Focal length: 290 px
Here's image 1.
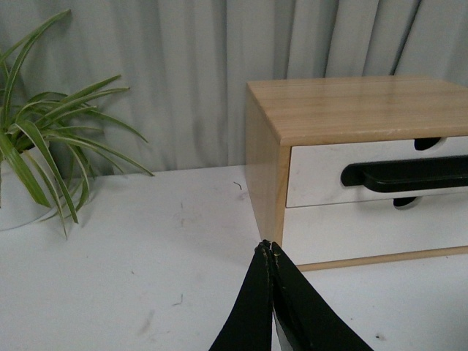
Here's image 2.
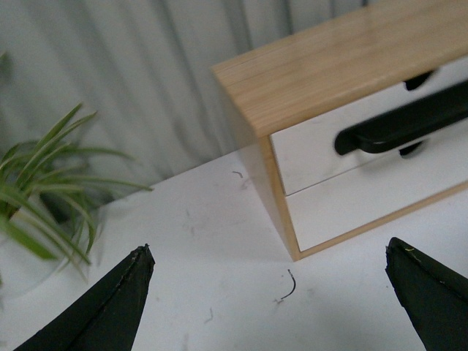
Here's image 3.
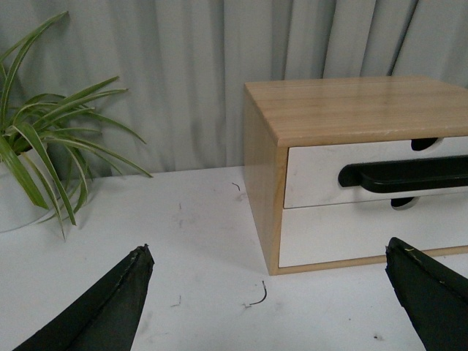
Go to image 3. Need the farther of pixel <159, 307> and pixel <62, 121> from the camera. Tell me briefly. For pixel <159, 307> versus pixel <62, 121>, the deeper object is pixel <62, 121>.
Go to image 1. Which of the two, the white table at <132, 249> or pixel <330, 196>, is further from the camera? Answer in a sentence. Depth comparison of the white table at <132, 249> and pixel <330, 196>: the farther is the white table at <132, 249>.
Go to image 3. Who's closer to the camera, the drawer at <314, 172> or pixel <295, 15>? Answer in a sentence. Of the drawer at <314, 172> and pixel <295, 15>, the lower depth value goes to the drawer at <314, 172>.
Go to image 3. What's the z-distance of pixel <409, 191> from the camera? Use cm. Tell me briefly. The distance from the camera to pixel <409, 191> is 33.6 centimeters.
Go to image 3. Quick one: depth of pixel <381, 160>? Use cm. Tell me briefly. From the lens, pixel <381, 160> is about 32.8 centimeters away.
